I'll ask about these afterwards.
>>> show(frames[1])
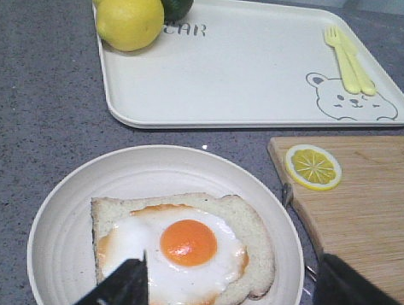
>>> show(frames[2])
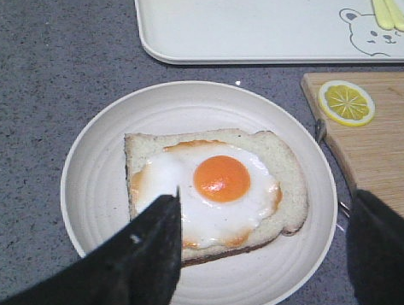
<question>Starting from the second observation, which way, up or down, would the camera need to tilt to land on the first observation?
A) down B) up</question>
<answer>B) up</answer>
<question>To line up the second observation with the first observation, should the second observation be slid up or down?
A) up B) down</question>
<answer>B) down</answer>
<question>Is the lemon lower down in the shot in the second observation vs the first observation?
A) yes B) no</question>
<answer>B) no</answer>
